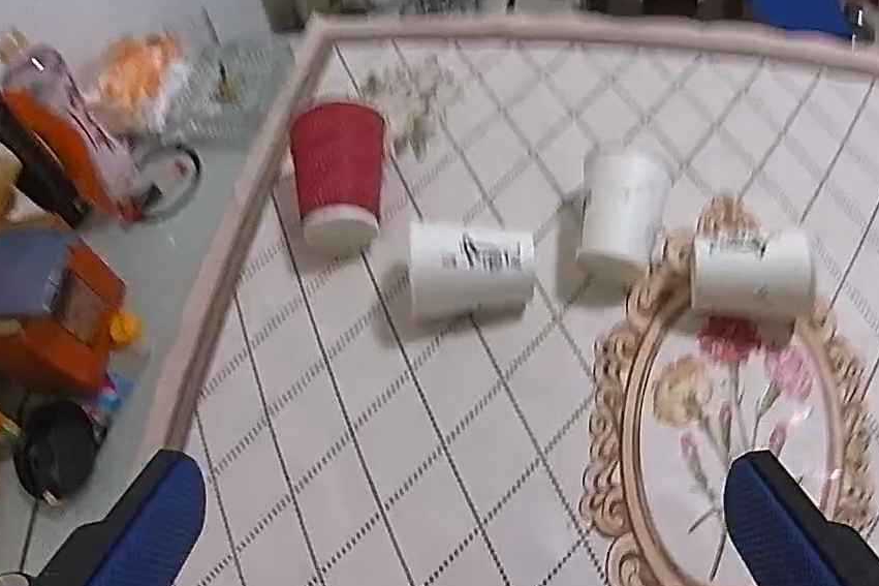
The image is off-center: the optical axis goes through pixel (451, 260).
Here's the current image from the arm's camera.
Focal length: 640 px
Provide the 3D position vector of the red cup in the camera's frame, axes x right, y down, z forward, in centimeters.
(-9.9, -7.5, 49.2)
